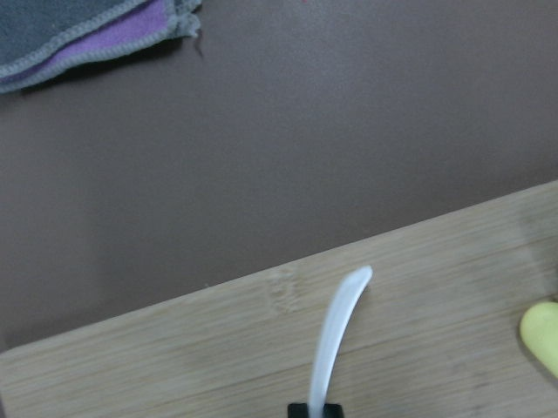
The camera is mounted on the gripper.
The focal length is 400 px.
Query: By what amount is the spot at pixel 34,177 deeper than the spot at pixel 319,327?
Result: 3.4 cm.
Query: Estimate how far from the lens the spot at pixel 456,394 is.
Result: 16.4 cm.
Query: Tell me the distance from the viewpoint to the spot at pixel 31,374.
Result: 18.4 cm.
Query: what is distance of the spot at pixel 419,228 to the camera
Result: 16.9 cm.
